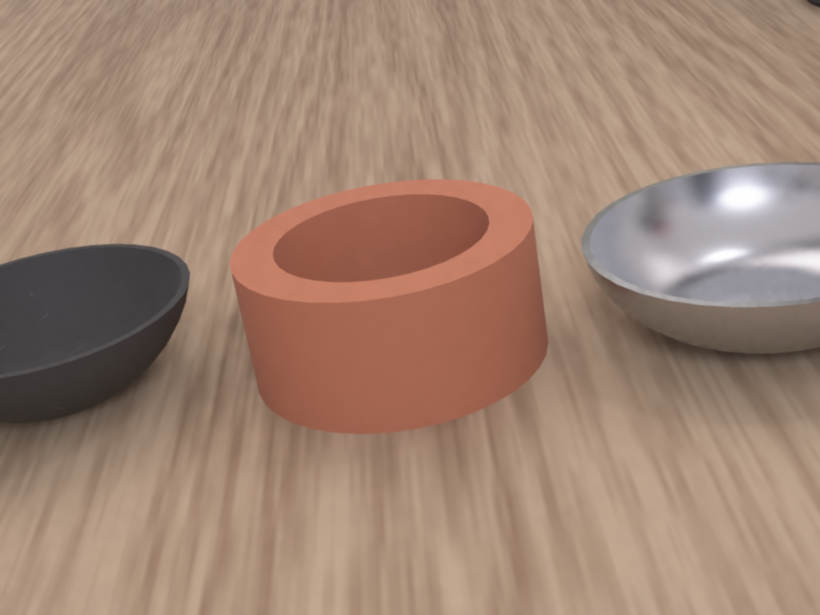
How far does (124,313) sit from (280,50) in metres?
0.45

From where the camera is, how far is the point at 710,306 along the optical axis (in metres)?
0.41

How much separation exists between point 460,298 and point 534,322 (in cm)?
4.1

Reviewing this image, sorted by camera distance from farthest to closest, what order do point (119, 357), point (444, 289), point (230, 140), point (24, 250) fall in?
point (230, 140)
point (24, 250)
point (119, 357)
point (444, 289)

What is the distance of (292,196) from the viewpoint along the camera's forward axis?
2.156ft

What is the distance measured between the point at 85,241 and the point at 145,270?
131 millimetres

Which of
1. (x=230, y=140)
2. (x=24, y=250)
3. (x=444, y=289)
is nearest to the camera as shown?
(x=444, y=289)

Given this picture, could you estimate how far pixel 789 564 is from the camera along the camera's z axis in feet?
1.12

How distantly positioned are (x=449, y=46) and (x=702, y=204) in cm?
39.9

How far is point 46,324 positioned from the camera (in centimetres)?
53.2

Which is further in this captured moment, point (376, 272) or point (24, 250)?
point (24, 250)

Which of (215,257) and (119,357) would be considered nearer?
(119,357)

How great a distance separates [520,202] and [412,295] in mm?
74

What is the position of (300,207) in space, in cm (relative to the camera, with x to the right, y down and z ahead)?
(-4.1, -3.8, 50.0)

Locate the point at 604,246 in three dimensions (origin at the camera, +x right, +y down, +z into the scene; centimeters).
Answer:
(7.0, -2.2, 48.1)

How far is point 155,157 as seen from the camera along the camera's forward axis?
75.2cm

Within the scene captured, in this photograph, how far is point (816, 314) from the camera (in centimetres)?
40.2

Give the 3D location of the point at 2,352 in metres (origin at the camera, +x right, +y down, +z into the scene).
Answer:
(-0.160, 0.018, 0.521)

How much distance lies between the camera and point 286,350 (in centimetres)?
43.5

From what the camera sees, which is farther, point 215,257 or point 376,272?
point 215,257

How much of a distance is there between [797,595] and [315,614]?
12.4 centimetres

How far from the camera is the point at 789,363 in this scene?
43.6cm

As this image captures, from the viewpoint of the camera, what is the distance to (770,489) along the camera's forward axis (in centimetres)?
37.4
